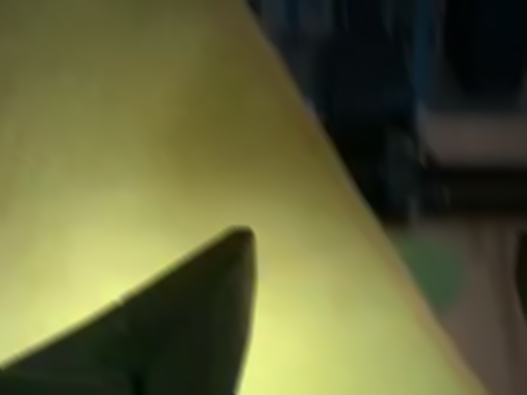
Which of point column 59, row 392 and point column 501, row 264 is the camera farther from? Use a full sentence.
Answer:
When point column 59, row 392 and point column 501, row 264 are compared by camera distance, the farther is point column 501, row 264.
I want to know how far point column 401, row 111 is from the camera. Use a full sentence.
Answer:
The camera is separated from point column 401, row 111 by 49.6 cm.
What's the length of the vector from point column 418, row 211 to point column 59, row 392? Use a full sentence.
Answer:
The actual distance between point column 418, row 211 and point column 59, row 392 is close to 54.7 cm.
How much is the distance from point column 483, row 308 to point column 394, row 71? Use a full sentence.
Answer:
The vector from point column 483, row 308 to point column 394, row 71 has a length of 21.9 cm.
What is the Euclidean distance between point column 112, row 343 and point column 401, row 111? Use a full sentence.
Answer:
The estimated distance from point column 401, row 111 to point column 112, row 343 is 45.9 cm.
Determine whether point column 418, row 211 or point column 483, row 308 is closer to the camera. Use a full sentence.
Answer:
Comparing point column 418, row 211 and point column 483, row 308, the smaller distance from the camera belongs to point column 483, row 308.
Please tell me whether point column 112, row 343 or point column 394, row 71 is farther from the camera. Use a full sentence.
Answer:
Measured from the camera, the farther of point column 112, row 343 and point column 394, row 71 is point column 394, row 71.
